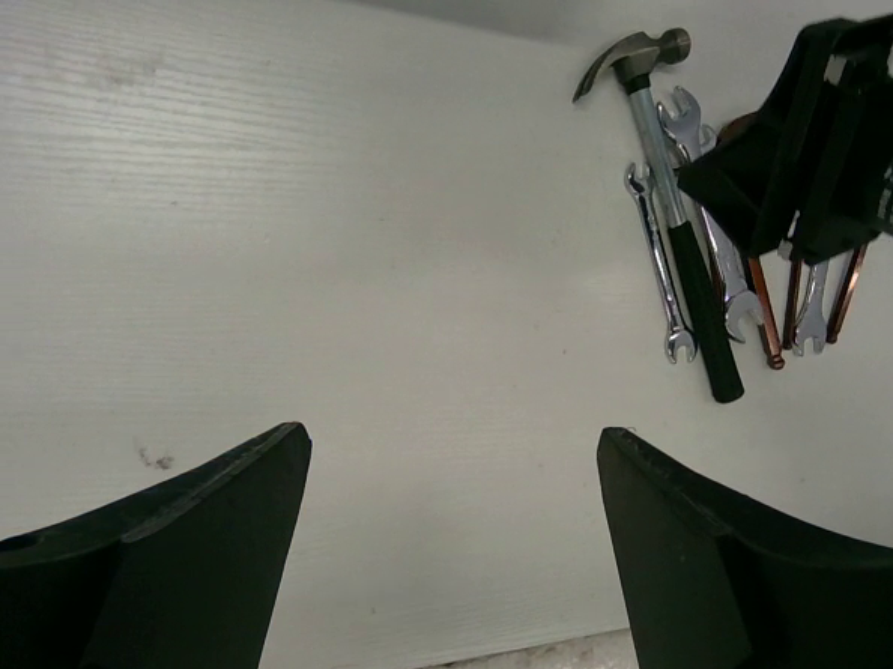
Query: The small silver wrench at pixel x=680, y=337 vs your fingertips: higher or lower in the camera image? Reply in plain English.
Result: In the camera image, the small silver wrench at pixel x=680, y=337 appears higher than the fingertips.
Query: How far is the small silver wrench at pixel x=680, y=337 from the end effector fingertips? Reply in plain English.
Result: The straight-line distance between the gripper tips and the small silver wrench at pixel x=680, y=337 is 28.5 centimeters.
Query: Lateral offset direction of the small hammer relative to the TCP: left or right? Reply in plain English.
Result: The small hammer is positioned to the gripper's right.
